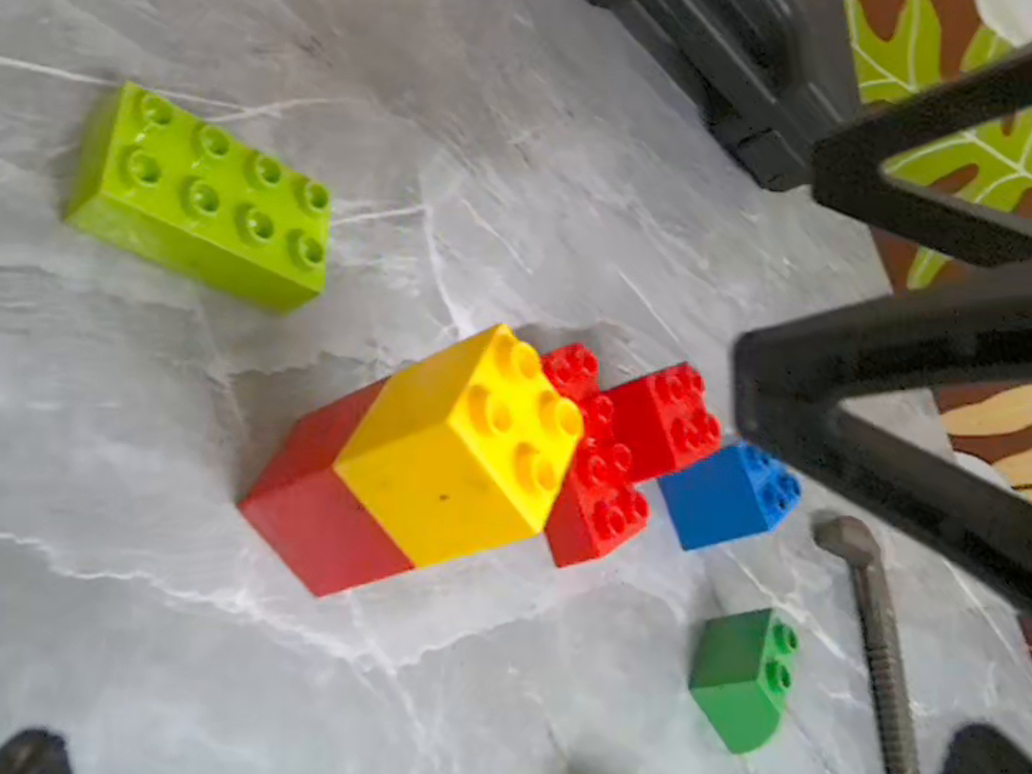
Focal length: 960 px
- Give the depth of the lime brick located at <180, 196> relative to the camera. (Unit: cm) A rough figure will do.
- 23 cm
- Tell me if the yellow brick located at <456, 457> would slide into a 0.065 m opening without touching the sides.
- yes
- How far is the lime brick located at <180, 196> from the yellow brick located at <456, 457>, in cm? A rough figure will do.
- 9 cm
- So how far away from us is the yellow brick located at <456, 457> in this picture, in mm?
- 197 mm
